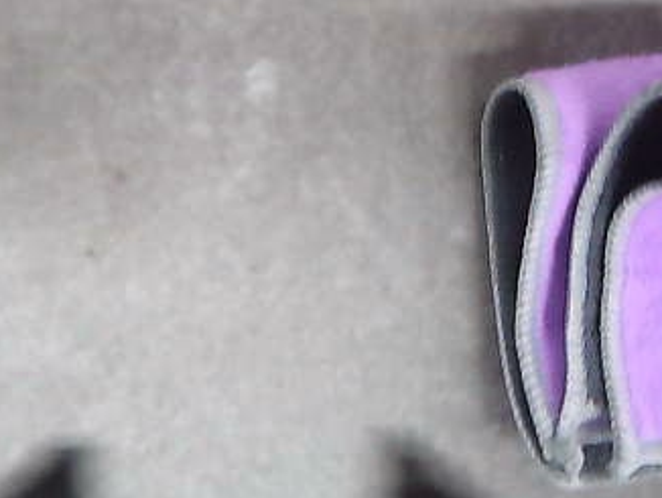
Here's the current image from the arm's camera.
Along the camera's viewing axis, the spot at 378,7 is 24.5 cm out.
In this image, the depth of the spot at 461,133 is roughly 25.7 cm.
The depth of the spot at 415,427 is 25.9 cm.
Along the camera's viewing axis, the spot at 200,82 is 22.7 cm out.
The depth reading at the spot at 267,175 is 23.6 cm.
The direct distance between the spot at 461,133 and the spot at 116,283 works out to 10.3 cm.
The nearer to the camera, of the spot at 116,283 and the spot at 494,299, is the spot at 116,283.
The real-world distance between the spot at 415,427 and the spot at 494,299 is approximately 4.2 cm.
